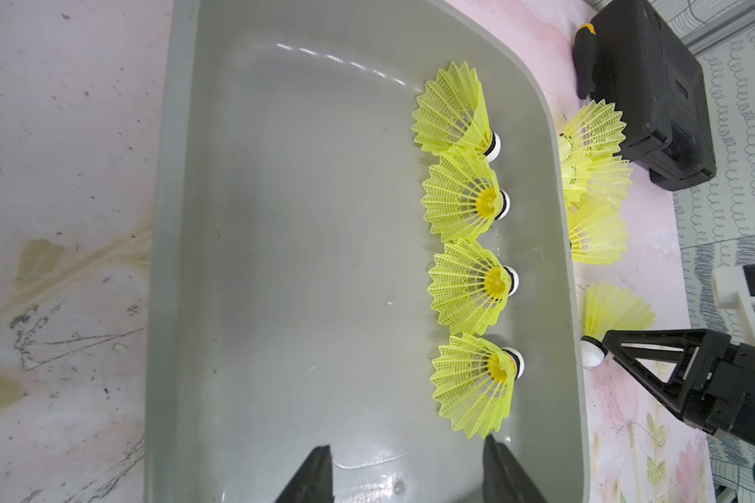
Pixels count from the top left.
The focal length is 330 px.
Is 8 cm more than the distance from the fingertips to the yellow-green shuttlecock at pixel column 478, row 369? No.
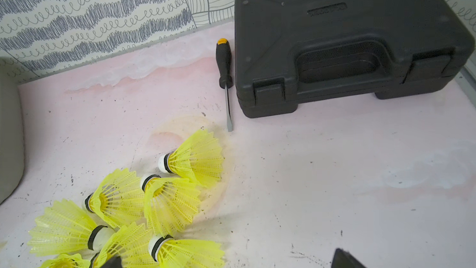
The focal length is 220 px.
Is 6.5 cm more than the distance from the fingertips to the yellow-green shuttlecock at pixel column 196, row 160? No.
